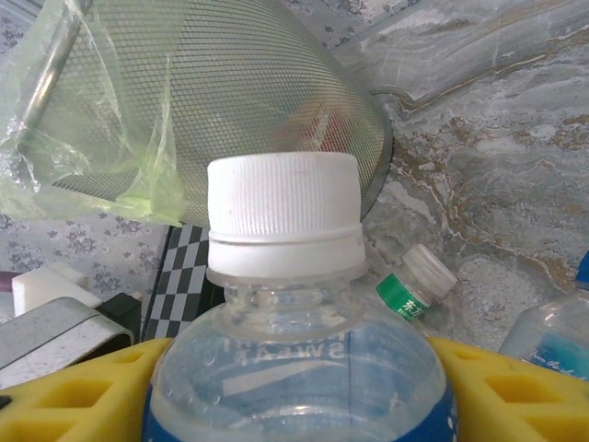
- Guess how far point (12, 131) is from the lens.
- 194 mm
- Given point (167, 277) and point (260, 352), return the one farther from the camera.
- point (167, 277)
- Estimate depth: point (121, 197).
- 270 mm
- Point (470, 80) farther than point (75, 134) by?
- 119 mm
